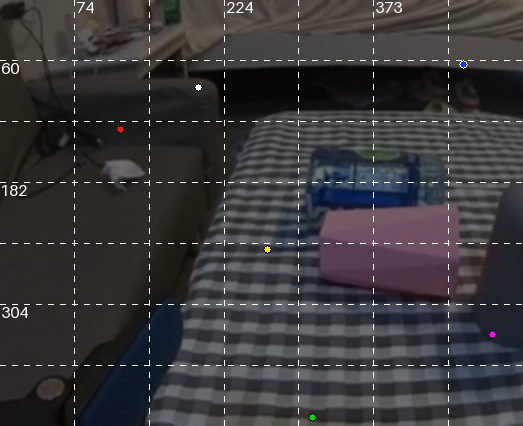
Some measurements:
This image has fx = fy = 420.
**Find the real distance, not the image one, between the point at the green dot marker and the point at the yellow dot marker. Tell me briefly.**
Around 6.1 inches.

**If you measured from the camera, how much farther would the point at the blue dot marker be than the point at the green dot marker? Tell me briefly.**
Depth difference is 49.9 inches.

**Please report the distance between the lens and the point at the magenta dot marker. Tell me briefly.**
Depth: 9.5 inches.

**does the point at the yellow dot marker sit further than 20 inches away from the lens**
no

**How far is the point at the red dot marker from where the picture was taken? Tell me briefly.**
Maybe 40.1 inches.

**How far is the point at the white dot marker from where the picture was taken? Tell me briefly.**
Its depth is about 37.8 inches.

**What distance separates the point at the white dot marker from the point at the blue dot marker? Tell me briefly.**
Approximately 45.0 inches.

